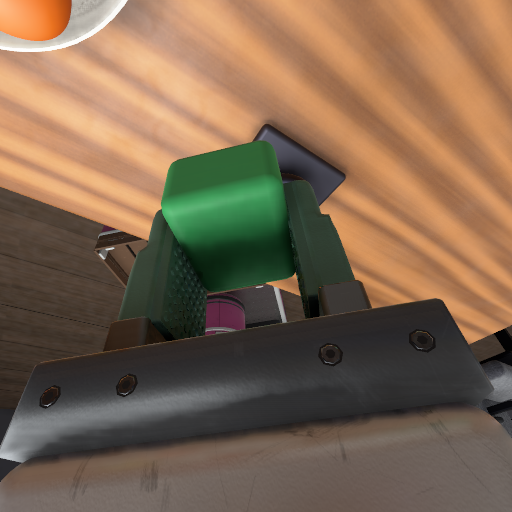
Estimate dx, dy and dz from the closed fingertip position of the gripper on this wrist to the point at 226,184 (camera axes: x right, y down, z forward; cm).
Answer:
(-0.3, -1.0, -3.7)

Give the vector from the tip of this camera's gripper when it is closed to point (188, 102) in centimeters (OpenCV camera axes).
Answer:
(-4.8, -11.2, 11.6)

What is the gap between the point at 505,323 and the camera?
22.45 inches

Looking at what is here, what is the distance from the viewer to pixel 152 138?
0.871 feet

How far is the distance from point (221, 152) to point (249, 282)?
50 millimetres

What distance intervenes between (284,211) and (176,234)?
3.7 cm

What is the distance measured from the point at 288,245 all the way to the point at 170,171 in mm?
49

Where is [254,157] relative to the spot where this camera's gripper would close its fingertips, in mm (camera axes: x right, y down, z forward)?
(6, -21, -31)

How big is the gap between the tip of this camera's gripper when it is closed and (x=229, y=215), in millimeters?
34

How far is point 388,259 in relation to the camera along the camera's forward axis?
409mm

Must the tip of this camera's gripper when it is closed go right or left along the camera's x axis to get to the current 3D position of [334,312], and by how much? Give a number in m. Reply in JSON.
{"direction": "right", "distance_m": 0.025}

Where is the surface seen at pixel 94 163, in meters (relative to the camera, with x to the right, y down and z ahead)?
(-0.147, -0.084, 0.278)

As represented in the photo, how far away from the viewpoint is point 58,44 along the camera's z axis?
17.1cm

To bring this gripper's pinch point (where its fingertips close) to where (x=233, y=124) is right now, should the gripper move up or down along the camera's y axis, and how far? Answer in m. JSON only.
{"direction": "up", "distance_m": 0.101}

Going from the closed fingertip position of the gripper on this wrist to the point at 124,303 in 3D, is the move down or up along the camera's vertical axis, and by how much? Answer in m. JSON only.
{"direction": "down", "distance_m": 0.025}

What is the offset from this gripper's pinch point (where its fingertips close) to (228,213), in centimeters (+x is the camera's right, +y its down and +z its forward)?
(-0.2, -0.2, -3.4)

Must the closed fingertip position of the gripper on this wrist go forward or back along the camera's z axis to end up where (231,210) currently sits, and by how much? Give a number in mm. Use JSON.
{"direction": "back", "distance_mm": 35}

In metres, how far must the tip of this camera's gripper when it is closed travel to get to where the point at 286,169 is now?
0.174

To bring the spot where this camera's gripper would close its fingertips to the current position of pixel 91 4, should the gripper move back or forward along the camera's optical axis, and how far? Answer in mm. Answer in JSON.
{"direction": "forward", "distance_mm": 42}

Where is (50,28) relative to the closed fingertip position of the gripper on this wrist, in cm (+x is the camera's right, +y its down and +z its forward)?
(-8.5, -9.0, 0.6)
